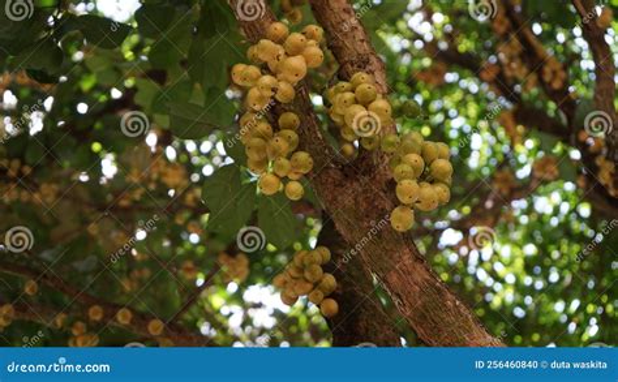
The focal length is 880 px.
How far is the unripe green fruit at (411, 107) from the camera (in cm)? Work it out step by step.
Endpoints: (402, 109), (421, 109)
True size ≈ 4.7 cm
Apparent size = 421 − 402 = 19 px
Depth = focal length × true size ÷ apparent size = 880 × 4.7 ÷ 19 = 217.7 cm
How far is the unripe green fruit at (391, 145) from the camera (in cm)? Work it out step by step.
Endpoints: (391, 133), (391, 154)
True size ≈ 4.4 cm
Apparent size = 154 − 133 = 21 px
Depth = focal length × true size ÷ apparent size = 880 × 4.4 ÷ 21 = 184.4 cm
